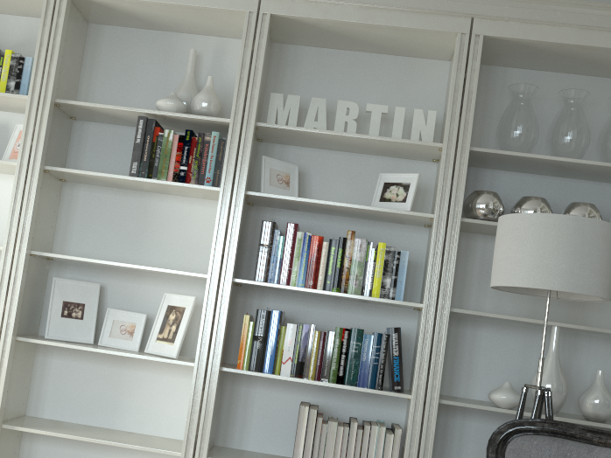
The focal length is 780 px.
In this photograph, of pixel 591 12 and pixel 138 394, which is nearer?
pixel 591 12

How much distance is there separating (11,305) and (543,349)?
231 centimetres

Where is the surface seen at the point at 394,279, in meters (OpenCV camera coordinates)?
(0.40, 0.23, 3.55)

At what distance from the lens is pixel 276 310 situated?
354 cm

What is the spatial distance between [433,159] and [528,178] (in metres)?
0.47

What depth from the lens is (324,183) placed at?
3.91m

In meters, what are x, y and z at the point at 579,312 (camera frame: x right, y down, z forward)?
(1.31, 0.40, 3.79)

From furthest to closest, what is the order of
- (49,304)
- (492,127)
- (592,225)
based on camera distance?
(492,127)
(49,304)
(592,225)

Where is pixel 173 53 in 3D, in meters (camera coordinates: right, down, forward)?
(-0.68, -0.91, 4.02)

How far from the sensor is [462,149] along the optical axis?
3527mm

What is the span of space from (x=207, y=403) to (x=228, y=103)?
1.53 metres

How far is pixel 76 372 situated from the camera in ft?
12.6

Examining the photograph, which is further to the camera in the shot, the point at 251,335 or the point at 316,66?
the point at 316,66

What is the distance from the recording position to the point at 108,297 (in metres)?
3.87

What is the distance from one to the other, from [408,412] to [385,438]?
278 millimetres

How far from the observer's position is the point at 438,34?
3641 mm

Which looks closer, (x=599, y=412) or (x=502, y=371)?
(x=599, y=412)

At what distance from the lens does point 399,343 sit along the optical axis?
11.5ft

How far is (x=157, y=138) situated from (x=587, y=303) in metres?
2.20

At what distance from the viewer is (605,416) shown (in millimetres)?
3403

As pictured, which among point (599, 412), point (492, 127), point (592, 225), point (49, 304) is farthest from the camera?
point (492, 127)

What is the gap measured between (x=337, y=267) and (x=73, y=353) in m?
1.42

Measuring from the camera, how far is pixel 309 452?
11.2 ft
